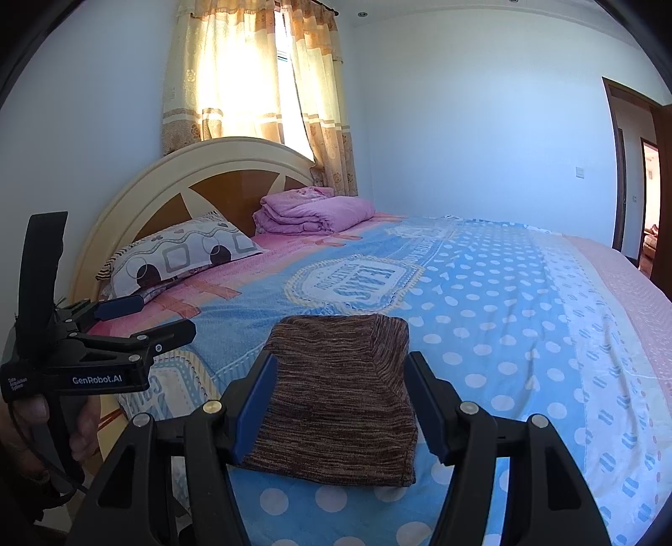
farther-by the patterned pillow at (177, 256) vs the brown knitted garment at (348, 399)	16 inches.
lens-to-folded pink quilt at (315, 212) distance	45 inches.
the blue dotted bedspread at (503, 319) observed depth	16 inches.
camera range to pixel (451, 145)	74 inches.
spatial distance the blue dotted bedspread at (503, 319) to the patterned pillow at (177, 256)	34 inches.
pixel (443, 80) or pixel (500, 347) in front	Pixel (500, 347).
